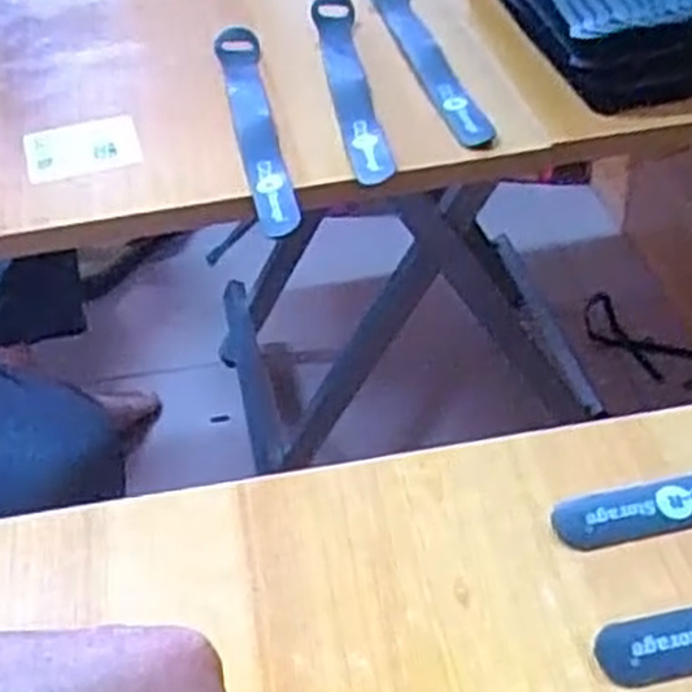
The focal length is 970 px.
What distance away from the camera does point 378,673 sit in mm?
299

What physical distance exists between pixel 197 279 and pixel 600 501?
3.055ft

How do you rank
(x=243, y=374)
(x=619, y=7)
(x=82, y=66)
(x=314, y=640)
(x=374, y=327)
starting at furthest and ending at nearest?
(x=243, y=374)
(x=374, y=327)
(x=82, y=66)
(x=619, y=7)
(x=314, y=640)

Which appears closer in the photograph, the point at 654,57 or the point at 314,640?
the point at 314,640

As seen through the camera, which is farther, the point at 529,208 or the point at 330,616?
the point at 529,208

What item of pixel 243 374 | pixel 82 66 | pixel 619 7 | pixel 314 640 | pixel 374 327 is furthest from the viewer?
pixel 243 374

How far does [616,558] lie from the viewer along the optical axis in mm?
325

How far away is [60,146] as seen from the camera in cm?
53.2

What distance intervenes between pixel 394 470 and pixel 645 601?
98 mm

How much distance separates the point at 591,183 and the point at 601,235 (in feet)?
0.323

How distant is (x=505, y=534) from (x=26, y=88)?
0.419 m

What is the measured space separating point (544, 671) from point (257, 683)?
88 millimetres

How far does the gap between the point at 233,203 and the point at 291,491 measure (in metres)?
0.194

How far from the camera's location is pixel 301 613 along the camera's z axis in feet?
1.034

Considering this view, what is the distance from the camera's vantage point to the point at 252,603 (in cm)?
31.8

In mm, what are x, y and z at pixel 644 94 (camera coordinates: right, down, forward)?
(169, -142, 557)

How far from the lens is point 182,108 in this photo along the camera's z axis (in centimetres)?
56.7

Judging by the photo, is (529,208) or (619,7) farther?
(529,208)

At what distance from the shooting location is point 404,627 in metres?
0.310

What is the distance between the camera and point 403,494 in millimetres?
350

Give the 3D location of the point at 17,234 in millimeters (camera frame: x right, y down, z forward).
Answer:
(-160, -54, 474)

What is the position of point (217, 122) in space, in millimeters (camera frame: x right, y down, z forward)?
(-74, -128, 559)

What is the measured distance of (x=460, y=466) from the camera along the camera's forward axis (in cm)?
35.9
